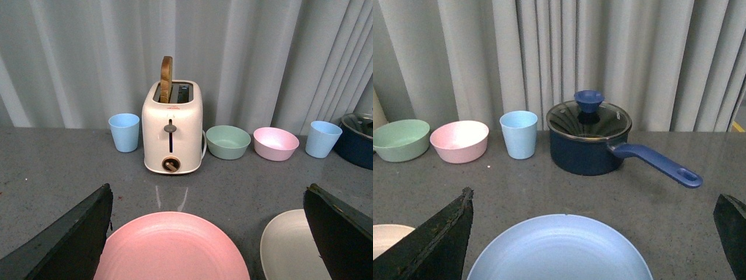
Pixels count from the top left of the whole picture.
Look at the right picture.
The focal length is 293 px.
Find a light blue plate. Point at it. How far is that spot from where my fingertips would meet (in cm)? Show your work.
Where the fingertips would meet: pixel (589, 202), depth ≈ 10.0 cm
Light blue plate: pixel (559, 266), depth ≈ 39.0 cm
Forward = object depth - fingertip depth = 39.0 - 10.0 = 29.0 cm
Right of the fingertips ≈ -1.8 cm
Down from the fingertips ≈ 15.1 cm
Straight-line distance = sqrt(forward^2 + right^2 + down^2) = sqrt(29.0^2 + (-1.8)^2 + 15.1^2) = 32.7 cm
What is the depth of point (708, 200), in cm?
52.1
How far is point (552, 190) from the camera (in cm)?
54.0
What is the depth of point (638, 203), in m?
0.511
